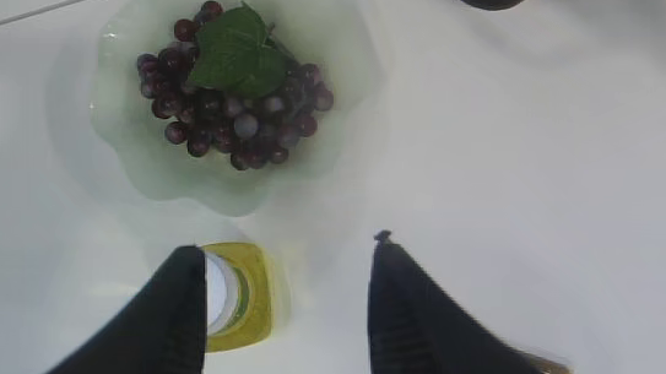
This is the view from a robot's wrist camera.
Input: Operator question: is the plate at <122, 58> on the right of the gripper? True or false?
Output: false
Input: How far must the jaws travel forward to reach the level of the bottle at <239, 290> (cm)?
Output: 15.4 centimetres
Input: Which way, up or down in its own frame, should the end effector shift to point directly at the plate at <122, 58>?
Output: down
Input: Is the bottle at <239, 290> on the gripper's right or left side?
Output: left
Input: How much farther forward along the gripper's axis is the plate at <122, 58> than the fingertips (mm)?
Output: 398 millimetres
